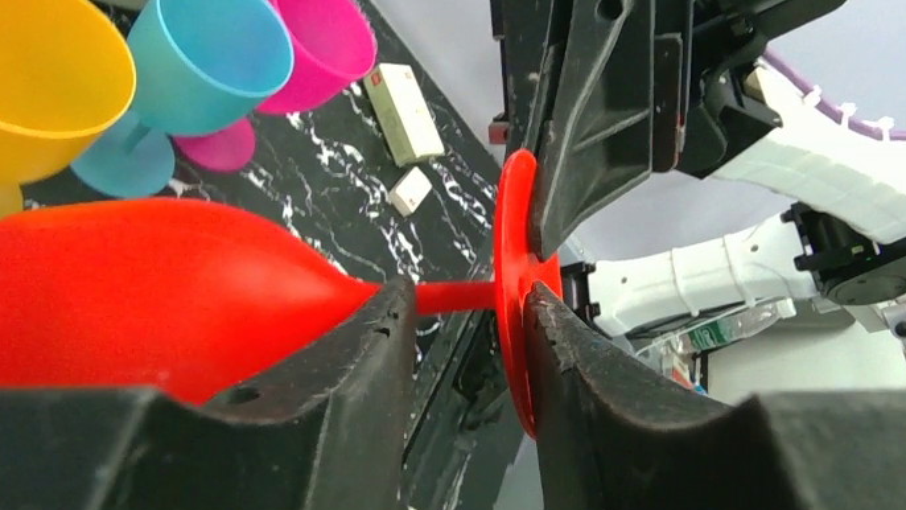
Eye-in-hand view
Which is nearer to bumping into the top border of the picture: the yellow goblet at pixel (29, 58) or the pink disc at pixel (219, 151)?
1: the pink disc
2: the yellow goblet
Answer: 2
If a horizontal line sweeps up the photo from its bottom edge, which would it touch first, the yellow goblet at pixel (29, 58) or the pink disc at pixel (219, 151)?
1: the yellow goblet
2: the pink disc
Answer: 2
Would a camera move just long enough to touch the pink disc at pixel (219, 151) be too short to touch the yellow goblet at pixel (29, 58)?
1: yes
2: no
Answer: 2
Which of the pink disc at pixel (219, 151) or the yellow goblet at pixel (29, 58) could a straight wire from the camera reach only using the longer length?
1: the yellow goblet
2: the pink disc
Answer: 2
If the camera rolled a half turn around its lens axis, which side of the image would the pink disc at pixel (219, 151) be on, right or left?
1: left
2: right
Answer: 2
